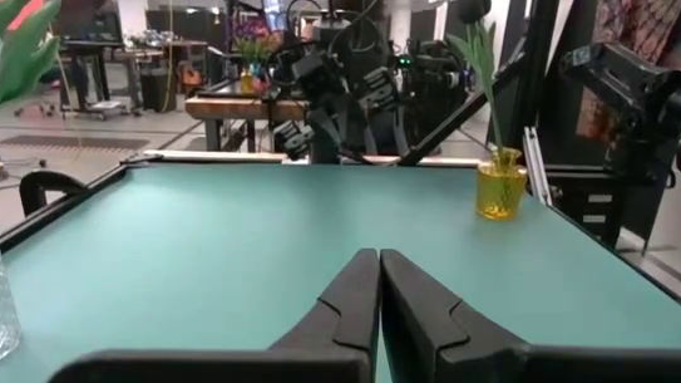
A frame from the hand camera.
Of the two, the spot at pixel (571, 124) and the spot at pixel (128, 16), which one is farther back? The spot at pixel (128, 16).
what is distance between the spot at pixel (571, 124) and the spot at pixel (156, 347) 3.31 m.
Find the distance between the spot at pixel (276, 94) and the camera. 1.78 m.
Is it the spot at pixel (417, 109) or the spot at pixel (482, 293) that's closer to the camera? The spot at pixel (482, 293).
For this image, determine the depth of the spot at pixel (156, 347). 0.33 m.
